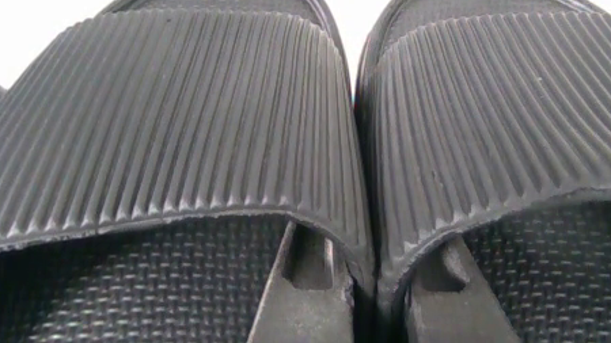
The range from the camera to the spot at pixel (144, 263) is 9.9 centimetres.
Seen from the camera, the spot at pixel (113, 251) lies at a depth of 10.0 centimetres.
The spot at pixel (151, 258) is at a depth of 10.0 centimetres.
The spot at pixel (227, 263) and the spot at pixel (577, 231) sit about 7.7 centimetres from each other.
The straight-line distance between the spot at pixel (151, 258) and the spot at pixel (144, 263) is 0.2 centimetres.
The camera's distance to the spot at pixel (577, 231) comes out to 9.4 centimetres.
The scene depth at the spot at pixel (227, 263) is 9.8 centimetres.
